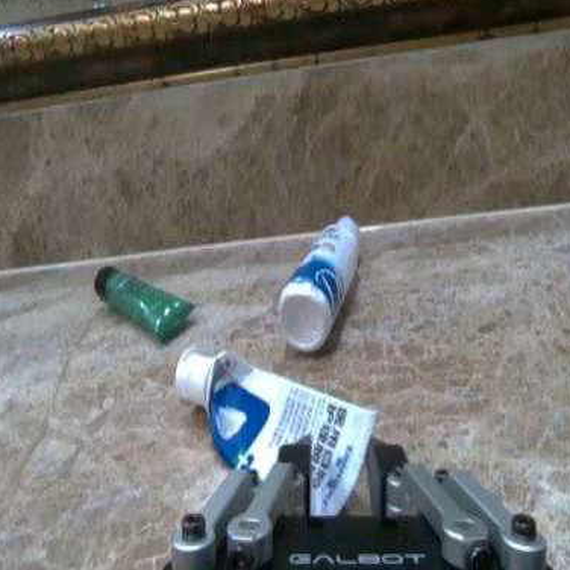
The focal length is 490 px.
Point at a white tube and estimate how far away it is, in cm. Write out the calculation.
Position in the image: (313, 299)
Endpoints: (296, 271), (346, 293)
Span in the image = √((346 - 296)² + (293 - 271)²) = 55 px
True span ≈ 4.0 cm
Distance from the camera = focal length × true span / span in the image = 490 × 4.0 / 55 = 35.6 cm
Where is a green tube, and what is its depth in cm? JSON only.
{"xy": [161, 313], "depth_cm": 38.8}
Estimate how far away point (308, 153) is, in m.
0.478
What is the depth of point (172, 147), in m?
0.487
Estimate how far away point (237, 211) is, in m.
0.502
